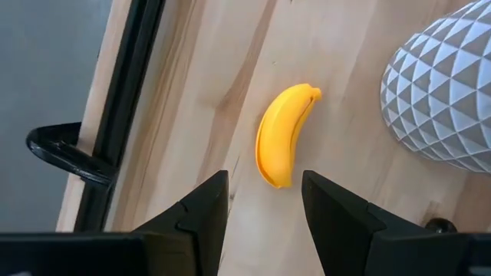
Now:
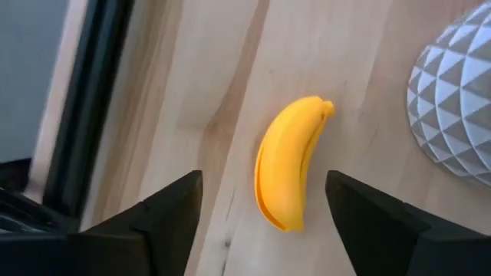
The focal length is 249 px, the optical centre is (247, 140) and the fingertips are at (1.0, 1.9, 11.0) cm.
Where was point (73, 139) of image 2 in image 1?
[117, 108]
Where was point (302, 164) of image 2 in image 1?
[292, 138]
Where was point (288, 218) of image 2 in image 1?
[280, 178]
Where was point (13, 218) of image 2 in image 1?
[75, 165]
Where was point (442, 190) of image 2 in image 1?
[402, 162]
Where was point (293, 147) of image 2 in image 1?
[285, 125]
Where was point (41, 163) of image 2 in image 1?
[89, 126]
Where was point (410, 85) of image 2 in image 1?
[383, 78]
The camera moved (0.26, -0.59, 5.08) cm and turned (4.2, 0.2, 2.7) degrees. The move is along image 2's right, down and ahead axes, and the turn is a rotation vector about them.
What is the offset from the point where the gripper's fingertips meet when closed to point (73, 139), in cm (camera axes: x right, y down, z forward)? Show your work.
Match in image 1: (117, 108)
Lens distortion: small
Without the rotation = (117, 108) rotated by (-4.2, -0.2, -2.7) degrees = (116, 133)
Parallax in x = 116 - 73 = 43 px
Pixels from centre = 116 - 247 = -131 px
Depth = (focal length * move right - pixels from centre * move ahead) / parallax = (249 * 0.26 - (-131) * 5.08) / 43 = (64.74 - (-665.48)) / 43 = 730.22 / 43 = 17.0 cm
Right of the camera = (x - centre x) * depth / focal length = (73 - 247) * 17.0 / 249 = -11.9 cm
Down from the camera = (y - centre y) * depth / focal length = (139 - 140) * 17.0 / 249 = -0.1 cm
Offset = (right, down, depth) - fingertips = (-11.9, -0.1, 17.0) - (1.0, 1.9, 11.0) = (-12.9, -2.0, 6.0) cm
Would closing now pinch that exact spot? no
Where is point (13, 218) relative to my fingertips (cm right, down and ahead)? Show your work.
Match in image 1: (75, 165)
Lens distortion: small
Without the rotation = (75, 165) rotated by (-4.2, -0.2, -2.7) degrees = (74, 192)
Parallax in x = 74 - 13 = 61 px
Pixels from centre = 74 - 247 = -173 px
Depth = (focal length * move right - pixels from centre * move ahead) / parallax = (249 * 0.26 - (-173) * 5.08) / 61 = (64.74 - (-878.84)) / 61 = 943.58 / 61 = 15.5 cm
Right of the camera: about -14.7 cm
Down from the camera: about 5.0 cm
Offset = (right, down, depth) - fingertips = (-14.7, 5.0, 15.5) - (1.0, 1.9, 11.0) = (-15.7, 3.1, 4.5) cm
Would closing now pinch that exact spot? no
